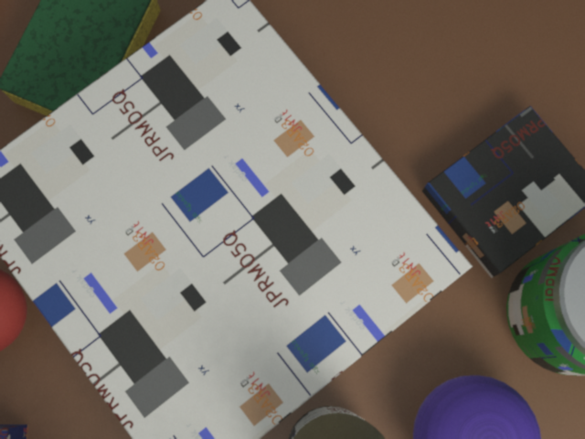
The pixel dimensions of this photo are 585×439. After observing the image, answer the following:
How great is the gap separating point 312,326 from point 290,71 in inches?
5.93

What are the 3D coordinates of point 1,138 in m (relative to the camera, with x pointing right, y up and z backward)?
(-0.200, 0.056, -0.559)

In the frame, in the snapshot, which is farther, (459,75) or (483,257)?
(459,75)

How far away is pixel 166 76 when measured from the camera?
0.482 metres

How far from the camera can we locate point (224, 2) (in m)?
0.491

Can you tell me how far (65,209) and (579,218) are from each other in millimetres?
333

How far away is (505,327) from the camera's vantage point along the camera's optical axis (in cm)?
53.3

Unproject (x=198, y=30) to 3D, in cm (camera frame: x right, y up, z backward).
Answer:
(-5.6, 11.3, -48.8)

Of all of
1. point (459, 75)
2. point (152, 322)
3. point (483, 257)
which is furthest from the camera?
point (459, 75)

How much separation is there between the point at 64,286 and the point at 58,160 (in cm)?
7.4

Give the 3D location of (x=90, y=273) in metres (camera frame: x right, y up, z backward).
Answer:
(-0.114, -0.030, -0.460)

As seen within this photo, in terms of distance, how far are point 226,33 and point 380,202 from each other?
0.452ft

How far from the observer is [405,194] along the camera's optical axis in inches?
18.43

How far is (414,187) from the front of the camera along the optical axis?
21.71 inches

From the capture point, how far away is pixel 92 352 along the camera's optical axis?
1.481 ft

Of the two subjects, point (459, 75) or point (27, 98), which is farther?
point (459, 75)

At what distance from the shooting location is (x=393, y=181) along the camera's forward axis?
470 mm

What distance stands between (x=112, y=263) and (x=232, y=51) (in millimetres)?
144

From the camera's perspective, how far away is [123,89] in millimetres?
481

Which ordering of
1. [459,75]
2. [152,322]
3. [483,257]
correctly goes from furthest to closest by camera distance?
[459,75] → [483,257] → [152,322]

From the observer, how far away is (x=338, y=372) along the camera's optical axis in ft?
1.473

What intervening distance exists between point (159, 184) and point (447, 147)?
0.672 ft
